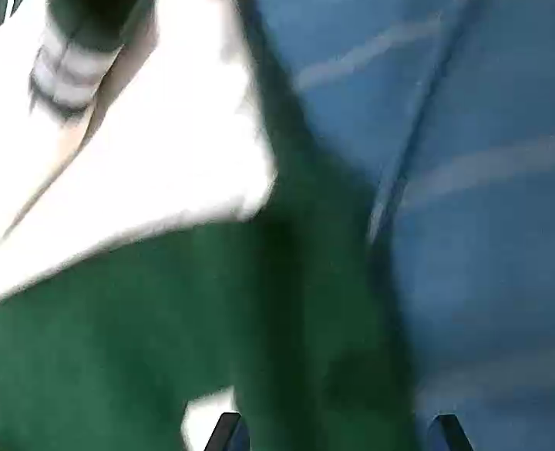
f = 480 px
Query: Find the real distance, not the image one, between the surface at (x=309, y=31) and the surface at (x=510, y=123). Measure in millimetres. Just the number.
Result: 78
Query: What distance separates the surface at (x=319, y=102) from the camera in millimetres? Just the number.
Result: 158
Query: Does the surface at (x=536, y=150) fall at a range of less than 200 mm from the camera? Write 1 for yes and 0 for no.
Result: 1
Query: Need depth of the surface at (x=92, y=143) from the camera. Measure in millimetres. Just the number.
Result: 189
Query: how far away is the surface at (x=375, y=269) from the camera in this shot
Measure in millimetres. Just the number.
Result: 143
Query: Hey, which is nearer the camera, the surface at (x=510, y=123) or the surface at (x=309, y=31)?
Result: surface at (x=510, y=123)
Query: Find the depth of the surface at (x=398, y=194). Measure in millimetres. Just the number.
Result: 143
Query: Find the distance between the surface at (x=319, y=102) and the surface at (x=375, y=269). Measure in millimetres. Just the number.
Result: 60
